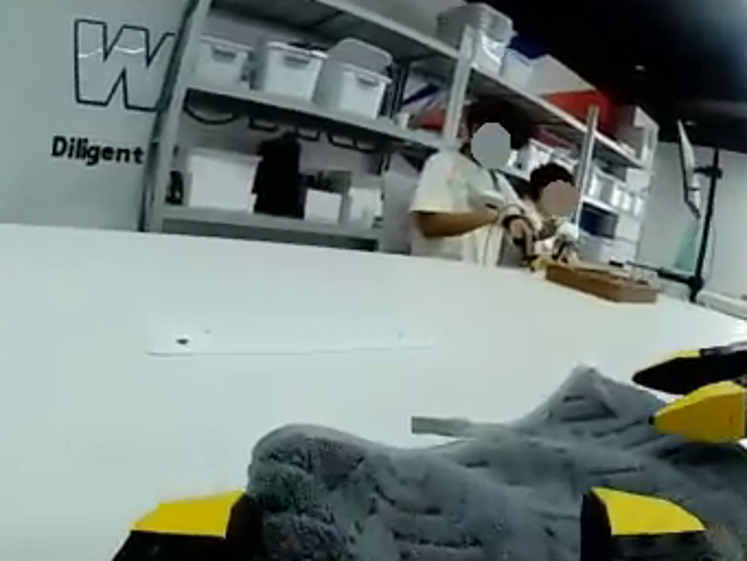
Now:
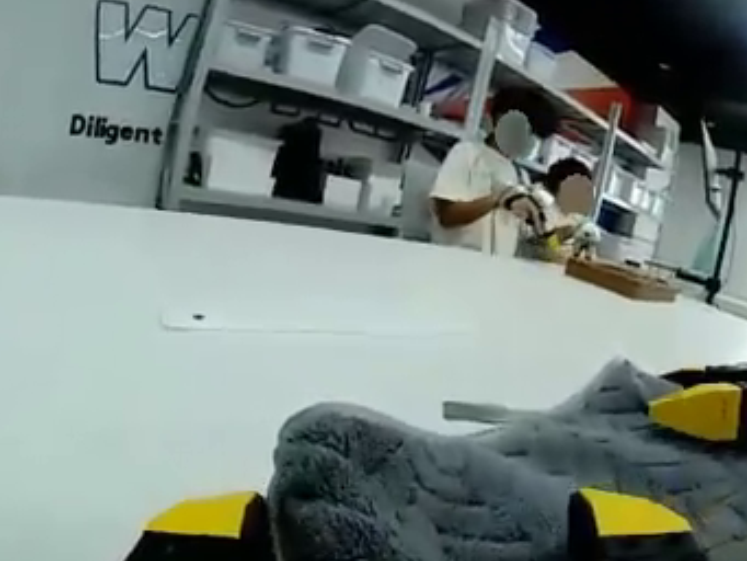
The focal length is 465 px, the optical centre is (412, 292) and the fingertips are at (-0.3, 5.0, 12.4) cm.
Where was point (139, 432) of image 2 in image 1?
[126, 452]
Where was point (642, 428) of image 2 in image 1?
[608, 434]
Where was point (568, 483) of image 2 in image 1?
[527, 492]
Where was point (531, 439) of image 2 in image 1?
[491, 450]
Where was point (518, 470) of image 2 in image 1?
[477, 480]
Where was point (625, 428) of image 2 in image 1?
[589, 435]
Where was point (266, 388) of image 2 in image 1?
[245, 408]
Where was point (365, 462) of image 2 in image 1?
[326, 477]
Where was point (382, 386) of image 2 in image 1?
[353, 405]
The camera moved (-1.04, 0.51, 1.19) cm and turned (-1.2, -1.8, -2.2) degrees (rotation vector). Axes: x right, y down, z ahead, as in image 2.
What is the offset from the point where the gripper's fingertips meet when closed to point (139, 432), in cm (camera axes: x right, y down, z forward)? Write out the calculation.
Match in image 1: (126, 452)
Lens distortion: too large to triangulate
Depth ≈ 17.7 cm
Right of the camera ≈ -12.4 cm
Down from the camera ≈ 6.3 cm
From the fingertips = (right, down, depth) - fingertips = (-12.4, 6.3, 17.7) - (-0.3, 5.0, 12.4) = (-12.1, 1.3, 5.3) cm
Between the fingers? no
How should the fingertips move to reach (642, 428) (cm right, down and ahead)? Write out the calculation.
Match in image 1: (608, 434)
Lens distortion: too large to triangulate
Depth ≈ 19.6 cm
Right of the camera ≈ 11.0 cm
Down from the camera ≈ 6.5 cm
From the fingertips = (right, down, depth) - fingertips = (11.0, 6.5, 19.6) - (-0.3, 5.0, 12.4) = (11.3, 1.5, 7.2) cm
Between the fingers? no
